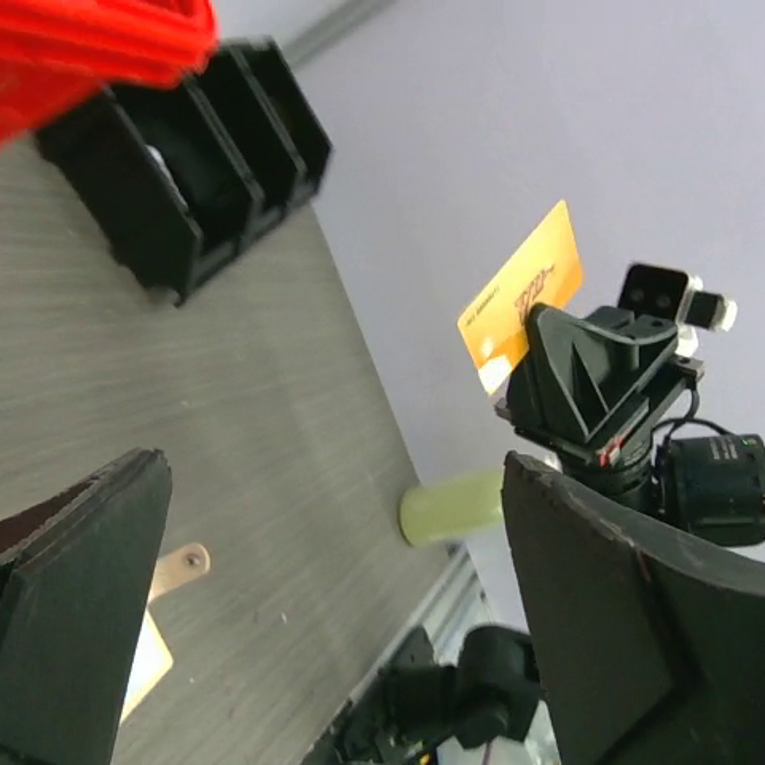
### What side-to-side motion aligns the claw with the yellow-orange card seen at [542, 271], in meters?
Best guess: 0.10 meters right.

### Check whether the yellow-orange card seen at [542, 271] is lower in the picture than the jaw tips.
No.

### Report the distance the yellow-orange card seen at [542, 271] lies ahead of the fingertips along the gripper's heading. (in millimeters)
151 millimeters or so.

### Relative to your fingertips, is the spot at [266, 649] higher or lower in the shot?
In the shot, the spot at [266, 649] appears lower than the fingertips.

